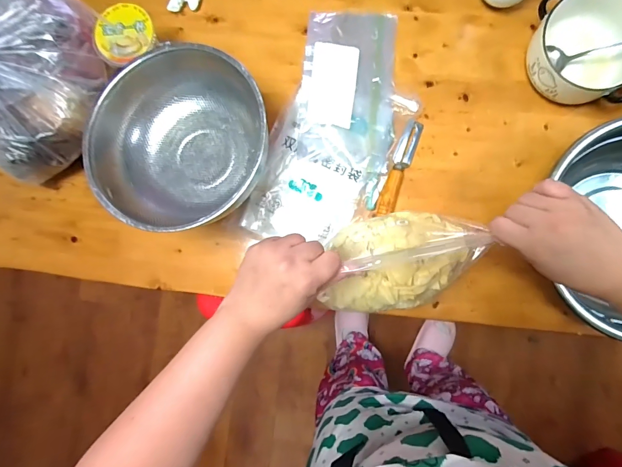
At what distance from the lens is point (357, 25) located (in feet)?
1.857

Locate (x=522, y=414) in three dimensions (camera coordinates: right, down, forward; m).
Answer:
(0.778, 0.661, 1.228)

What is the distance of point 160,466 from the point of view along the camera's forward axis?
30.3cm

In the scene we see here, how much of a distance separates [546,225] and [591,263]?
1.94 inches

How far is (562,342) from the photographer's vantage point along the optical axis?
1.246 m

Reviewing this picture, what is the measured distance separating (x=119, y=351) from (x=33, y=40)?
1.325 m

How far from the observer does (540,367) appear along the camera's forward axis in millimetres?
1246

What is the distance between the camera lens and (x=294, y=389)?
4.515 feet

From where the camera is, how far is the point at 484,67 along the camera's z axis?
0.553 meters

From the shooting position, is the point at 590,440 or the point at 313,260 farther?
the point at 590,440

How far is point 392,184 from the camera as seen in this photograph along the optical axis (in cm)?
54.3

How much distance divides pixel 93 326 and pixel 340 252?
4.664ft

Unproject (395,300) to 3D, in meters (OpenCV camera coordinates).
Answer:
(0.113, 0.088, 0.455)

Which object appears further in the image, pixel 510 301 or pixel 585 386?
pixel 585 386

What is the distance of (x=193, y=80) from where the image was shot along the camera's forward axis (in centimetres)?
52.6

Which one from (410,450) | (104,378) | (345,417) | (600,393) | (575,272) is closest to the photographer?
(575,272)

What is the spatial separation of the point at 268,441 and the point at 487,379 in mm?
859

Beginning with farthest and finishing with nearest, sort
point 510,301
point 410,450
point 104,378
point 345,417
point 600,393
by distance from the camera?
1. point 104,378
2. point 600,393
3. point 345,417
4. point 510,301
5. point 410,450

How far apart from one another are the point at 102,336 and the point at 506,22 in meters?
1.697

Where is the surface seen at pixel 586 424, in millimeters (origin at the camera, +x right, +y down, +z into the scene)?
(1064, 736, 1281)

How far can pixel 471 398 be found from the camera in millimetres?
802

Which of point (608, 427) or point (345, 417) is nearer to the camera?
point (345, 417)

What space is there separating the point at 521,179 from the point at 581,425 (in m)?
1.327
